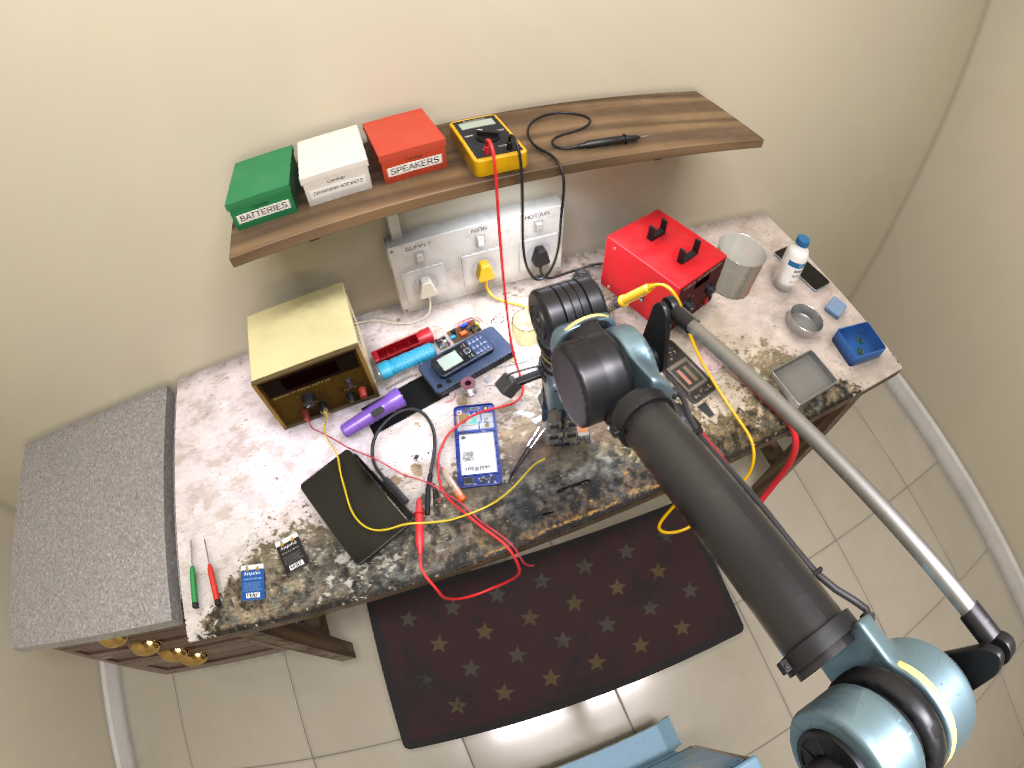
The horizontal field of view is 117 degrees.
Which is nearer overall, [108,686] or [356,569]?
[356,569]

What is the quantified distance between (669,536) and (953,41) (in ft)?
6.027

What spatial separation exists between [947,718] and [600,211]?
102.7cm

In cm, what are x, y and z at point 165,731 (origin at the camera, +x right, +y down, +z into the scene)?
(-113.1, 113.4, 108.1)

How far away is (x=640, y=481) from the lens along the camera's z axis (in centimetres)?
78.8

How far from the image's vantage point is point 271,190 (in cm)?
57.0

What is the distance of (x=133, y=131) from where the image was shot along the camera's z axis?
0.526 m

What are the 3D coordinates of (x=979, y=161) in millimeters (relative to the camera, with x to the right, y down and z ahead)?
(1548, -737, 1027)

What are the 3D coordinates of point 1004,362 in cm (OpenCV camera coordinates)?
(173.7, -7.6, 116.2)

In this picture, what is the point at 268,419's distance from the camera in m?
0.870

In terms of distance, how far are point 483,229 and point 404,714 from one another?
1279 mm

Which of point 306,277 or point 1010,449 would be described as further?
point 1010,449

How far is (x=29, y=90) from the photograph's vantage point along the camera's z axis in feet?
1.256

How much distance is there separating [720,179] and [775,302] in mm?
321

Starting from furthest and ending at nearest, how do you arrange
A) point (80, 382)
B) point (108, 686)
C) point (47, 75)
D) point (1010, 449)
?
point (1010, 449), point (108, 686), point (80, 382), point (47, 75)

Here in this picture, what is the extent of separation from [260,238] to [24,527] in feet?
3.051

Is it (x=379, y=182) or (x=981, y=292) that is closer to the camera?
(x=379, y=182)

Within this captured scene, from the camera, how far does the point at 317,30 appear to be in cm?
54.3

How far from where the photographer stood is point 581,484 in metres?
0.792

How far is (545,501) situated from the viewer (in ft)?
2.549

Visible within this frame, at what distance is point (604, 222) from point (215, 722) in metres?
1.812

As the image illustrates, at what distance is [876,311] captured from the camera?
1.732 metres

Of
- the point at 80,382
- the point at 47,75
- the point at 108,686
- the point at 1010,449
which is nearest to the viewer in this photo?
the point at 47,75
